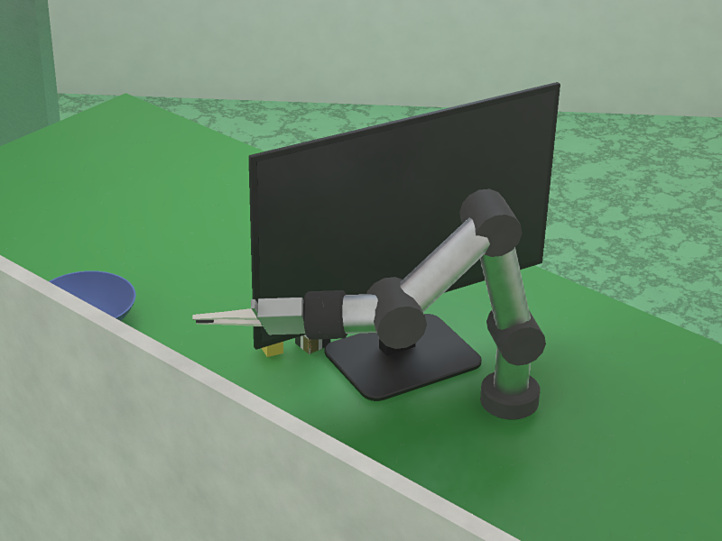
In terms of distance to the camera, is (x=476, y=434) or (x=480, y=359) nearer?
(x=476, y=434)

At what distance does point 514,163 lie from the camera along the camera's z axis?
7.382 ft

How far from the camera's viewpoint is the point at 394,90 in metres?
4.787

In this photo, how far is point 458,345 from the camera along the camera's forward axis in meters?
2.355

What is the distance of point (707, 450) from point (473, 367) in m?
0.391

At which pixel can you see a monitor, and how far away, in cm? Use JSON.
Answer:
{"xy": [396, 218], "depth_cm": 218.1}

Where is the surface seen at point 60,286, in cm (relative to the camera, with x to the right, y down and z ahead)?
(-51.4, 2.7, 244.2)

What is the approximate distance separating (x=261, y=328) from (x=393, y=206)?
0.890 ft

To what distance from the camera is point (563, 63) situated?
185.32 inches

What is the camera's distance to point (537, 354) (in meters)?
2.155

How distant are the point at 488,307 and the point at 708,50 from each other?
249.7cm

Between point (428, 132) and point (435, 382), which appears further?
point (435, 382)

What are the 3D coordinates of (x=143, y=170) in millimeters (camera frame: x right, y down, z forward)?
(-436, -200, 2868)

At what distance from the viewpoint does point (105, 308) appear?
96.00 inches

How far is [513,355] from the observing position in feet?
7.037

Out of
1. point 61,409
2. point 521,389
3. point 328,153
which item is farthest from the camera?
point 521,389

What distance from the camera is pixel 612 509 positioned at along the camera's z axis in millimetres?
2036

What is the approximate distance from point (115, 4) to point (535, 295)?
2596 millimetres
